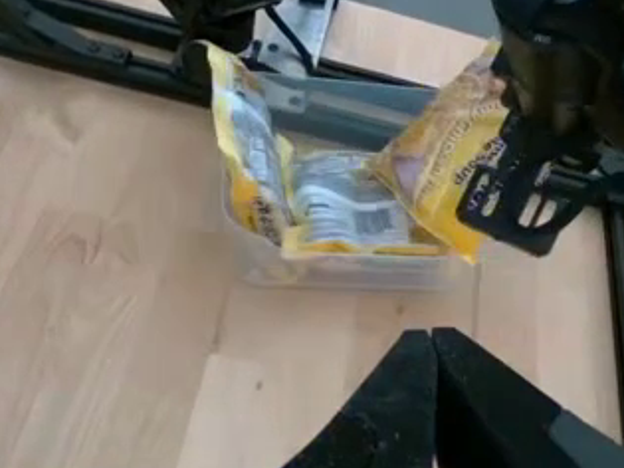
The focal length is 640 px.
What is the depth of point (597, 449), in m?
0.065
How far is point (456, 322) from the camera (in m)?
0.482
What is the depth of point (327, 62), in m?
0.569
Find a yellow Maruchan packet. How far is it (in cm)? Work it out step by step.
Pixel: (256, 151)
Edge pixels: (238, 60), (274, 243)
Span in pixels = sqrt((274 - 238)^2 + (243 - 60)^2) = 187 px
Actual span ≈ 11.8 cm
Depth = focal length * actual span / span in pixels = 640 * 11.8 / 187 = 40.4 cm
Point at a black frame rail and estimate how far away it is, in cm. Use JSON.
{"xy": [28, 20], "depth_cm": 48.7}
